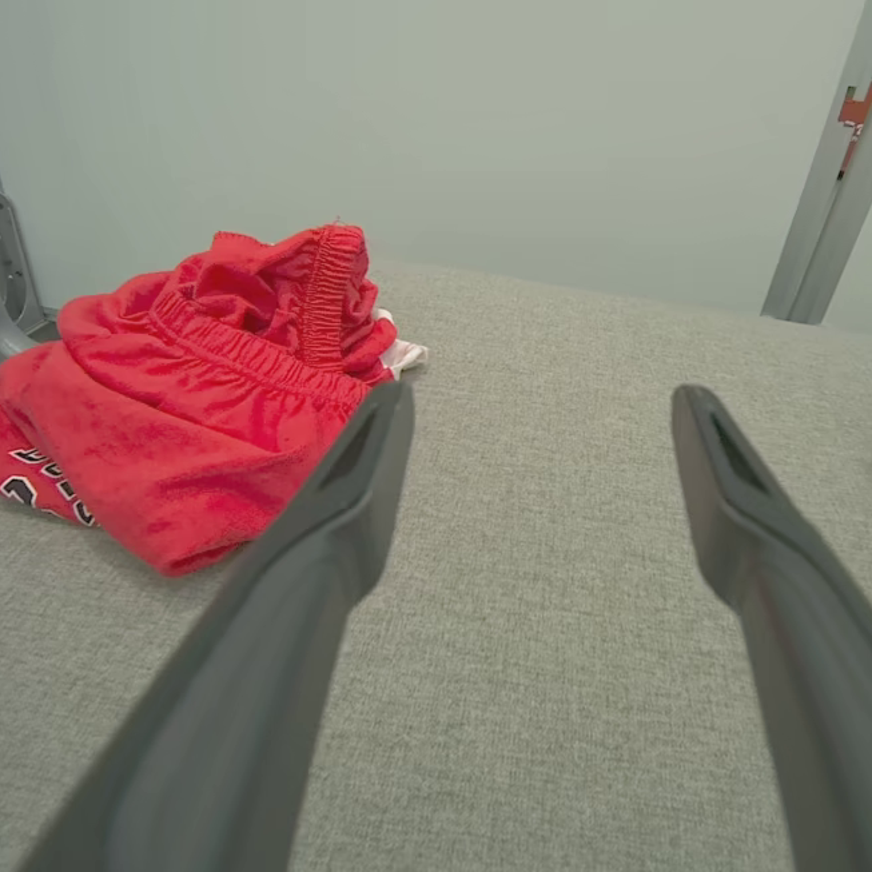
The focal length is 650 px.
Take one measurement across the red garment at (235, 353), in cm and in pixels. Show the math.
Real size ≈ 16.1 cm
Edge pixels: (57, 514), (362, 239)
Size in the image = √((362 - 57)² + (514 - 239)²) = 411 px
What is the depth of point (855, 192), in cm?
69.6
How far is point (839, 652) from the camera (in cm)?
6.3
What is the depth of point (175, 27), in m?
0.684
